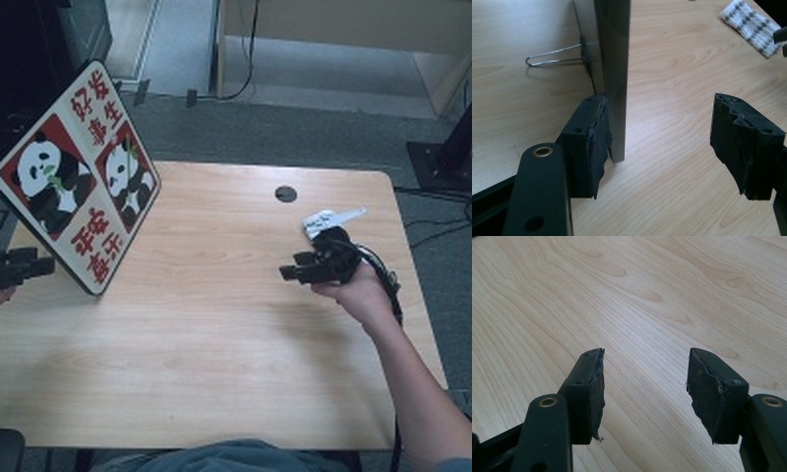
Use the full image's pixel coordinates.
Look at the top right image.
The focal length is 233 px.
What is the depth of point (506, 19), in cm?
30.7
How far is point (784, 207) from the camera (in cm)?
6.8
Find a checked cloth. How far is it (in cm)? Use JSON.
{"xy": [749, 24], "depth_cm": 51.8}
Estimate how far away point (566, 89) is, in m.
0.283
